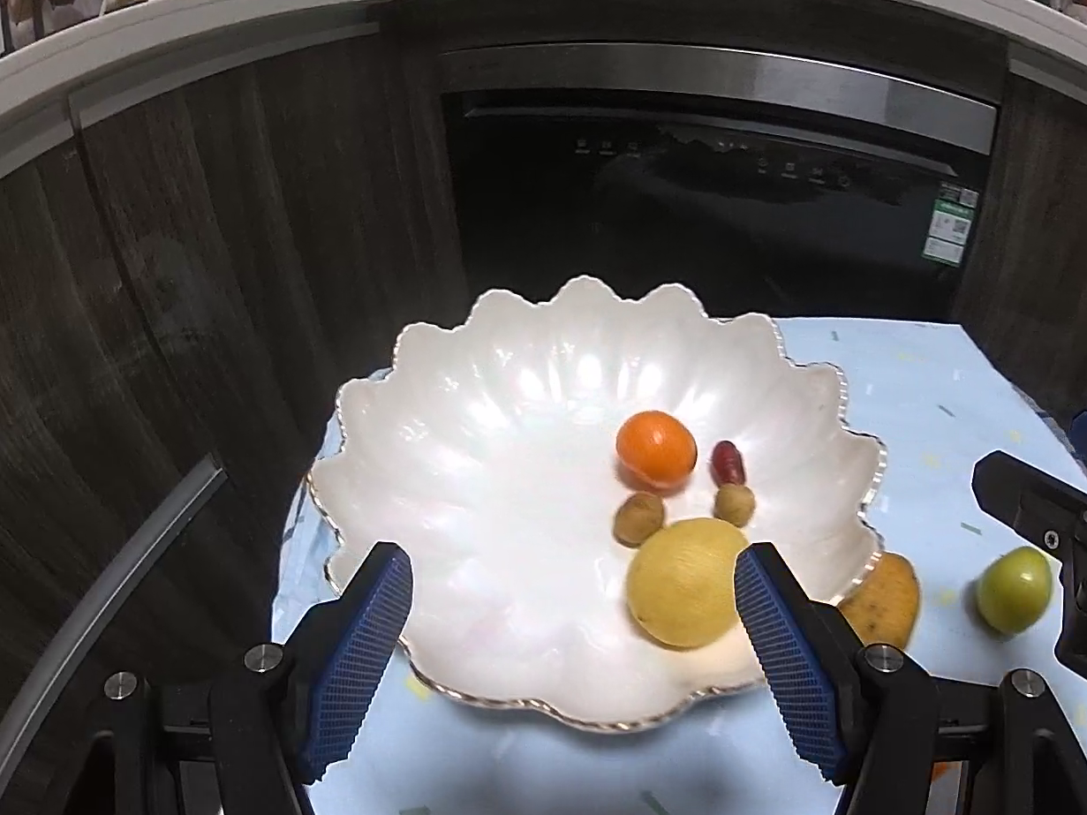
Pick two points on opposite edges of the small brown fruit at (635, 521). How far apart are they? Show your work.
Actual span ~ 3.0 cm
Edge pixels: (617, 540), (659, 498)
Span in pixels = sqrt((659 - 617)**2 + (540 - 498)**2) = 59 px
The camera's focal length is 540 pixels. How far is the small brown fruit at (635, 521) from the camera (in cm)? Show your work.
Distance = focal length * actual span / span in pixels = 540 * 3.0 / 59 = 27.5 cm
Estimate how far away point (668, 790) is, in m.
0.19
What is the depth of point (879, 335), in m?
0.42
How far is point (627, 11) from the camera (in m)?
0.41
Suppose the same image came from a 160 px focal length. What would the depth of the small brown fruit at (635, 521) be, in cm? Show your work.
Distance = focal length * actual span / span in pixels = 160 * 3.0 / 59 = 8.1 cm
